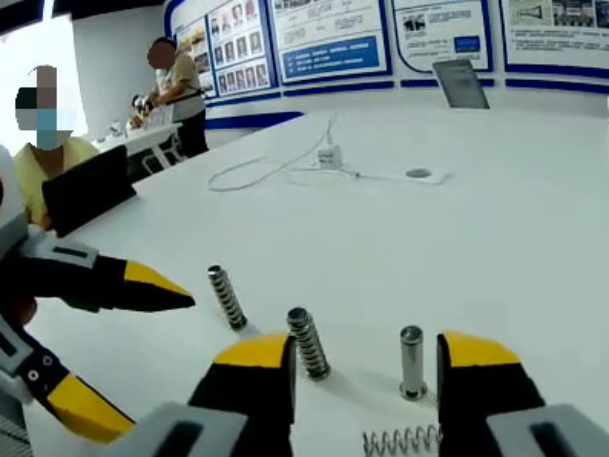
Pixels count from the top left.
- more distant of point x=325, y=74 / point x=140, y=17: point x=140, y=17
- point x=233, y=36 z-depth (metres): 3.04
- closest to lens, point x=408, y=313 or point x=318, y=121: point x=408, y=313
